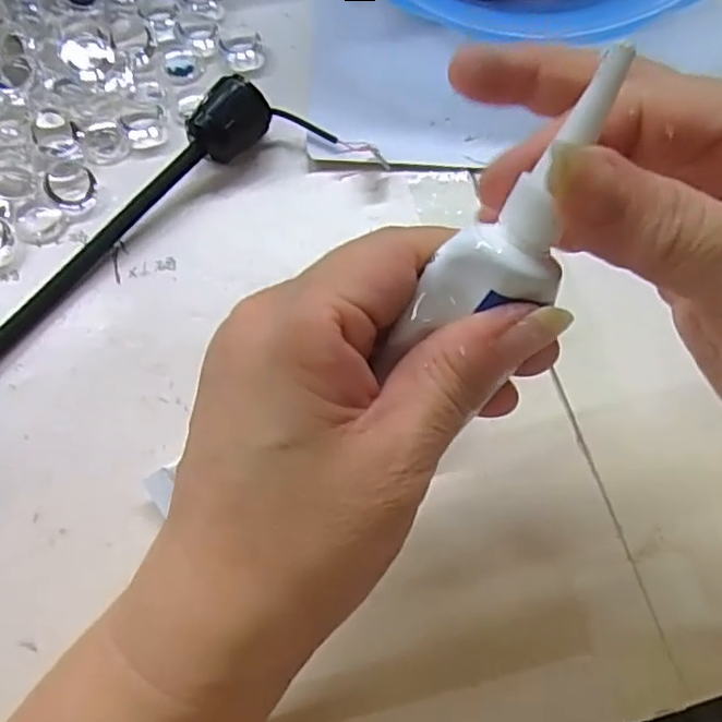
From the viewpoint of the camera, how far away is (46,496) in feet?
0.796

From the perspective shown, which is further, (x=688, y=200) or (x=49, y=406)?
(x=49, y=406)

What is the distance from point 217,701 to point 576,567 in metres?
0.145

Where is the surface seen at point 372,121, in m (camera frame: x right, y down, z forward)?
(0.005, -0.107, 0.303)

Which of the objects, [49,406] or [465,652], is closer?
[465,652]

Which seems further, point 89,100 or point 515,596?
point 89,100

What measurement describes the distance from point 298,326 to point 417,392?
0.104ft

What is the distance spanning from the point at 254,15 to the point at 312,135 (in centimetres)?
8.6

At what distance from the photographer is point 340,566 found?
14.2 cm

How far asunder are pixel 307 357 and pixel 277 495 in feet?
0.095

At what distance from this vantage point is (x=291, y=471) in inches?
5.37

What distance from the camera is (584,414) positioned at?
0.853 feet

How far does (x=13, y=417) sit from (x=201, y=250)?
98 millimetres

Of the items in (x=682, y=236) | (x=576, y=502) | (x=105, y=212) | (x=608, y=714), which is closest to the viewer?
(x=682, y=236)

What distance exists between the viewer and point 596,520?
24.6 cm

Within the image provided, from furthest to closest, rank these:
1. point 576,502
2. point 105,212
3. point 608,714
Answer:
point 105,212, point 576,502, point 608,714

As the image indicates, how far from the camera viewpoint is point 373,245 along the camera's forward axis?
15.7cm

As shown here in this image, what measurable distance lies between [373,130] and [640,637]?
0.228 metres

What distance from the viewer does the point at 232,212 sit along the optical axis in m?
0.298

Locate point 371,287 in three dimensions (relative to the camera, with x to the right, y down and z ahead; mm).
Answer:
(2, -16, 150)

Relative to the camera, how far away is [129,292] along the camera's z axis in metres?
0.277

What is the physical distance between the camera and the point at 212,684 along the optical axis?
13.9cm

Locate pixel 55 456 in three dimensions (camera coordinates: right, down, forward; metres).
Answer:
(-0.113, 0.035, 0.249)
